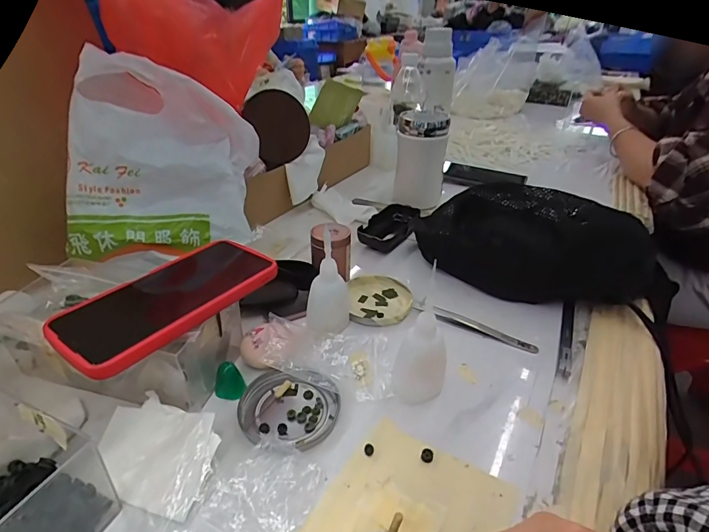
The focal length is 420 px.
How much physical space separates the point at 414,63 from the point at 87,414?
0.758 metres

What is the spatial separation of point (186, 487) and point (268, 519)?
5.6cm

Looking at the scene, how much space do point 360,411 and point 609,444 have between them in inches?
7.43

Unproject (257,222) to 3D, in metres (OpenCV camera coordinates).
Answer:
(-0.143, -0.063, 0.616)

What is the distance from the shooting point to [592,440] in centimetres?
31.7

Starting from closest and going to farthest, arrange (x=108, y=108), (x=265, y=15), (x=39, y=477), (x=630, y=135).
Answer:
(x=39, y=477) → (x=108, y=108) → (x=265, y=15) → (x=630, y=135)

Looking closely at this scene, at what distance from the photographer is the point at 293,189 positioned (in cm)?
62.7

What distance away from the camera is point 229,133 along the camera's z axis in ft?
1.647

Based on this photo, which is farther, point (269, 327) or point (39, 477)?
point (269, 327)

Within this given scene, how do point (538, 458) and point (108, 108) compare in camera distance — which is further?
point (108, 108)

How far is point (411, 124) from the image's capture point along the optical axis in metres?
0.603

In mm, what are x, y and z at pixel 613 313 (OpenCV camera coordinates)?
(269, 49, 434)

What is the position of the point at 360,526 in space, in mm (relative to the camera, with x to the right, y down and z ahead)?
(3, 147, 237)

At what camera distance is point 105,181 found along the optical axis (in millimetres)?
443

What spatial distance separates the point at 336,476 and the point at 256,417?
3.21 inches

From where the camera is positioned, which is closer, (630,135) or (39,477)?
(39,477)

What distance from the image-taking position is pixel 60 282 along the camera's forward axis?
0.378 m

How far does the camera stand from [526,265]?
442 millimetres

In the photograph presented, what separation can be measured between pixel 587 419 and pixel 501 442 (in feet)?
0.242

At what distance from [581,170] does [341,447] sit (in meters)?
0.816

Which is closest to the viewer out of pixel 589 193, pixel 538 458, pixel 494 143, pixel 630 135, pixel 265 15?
pixel 538 458

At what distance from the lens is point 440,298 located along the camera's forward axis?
45.7 cm

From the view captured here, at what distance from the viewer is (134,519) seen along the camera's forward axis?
0.267m
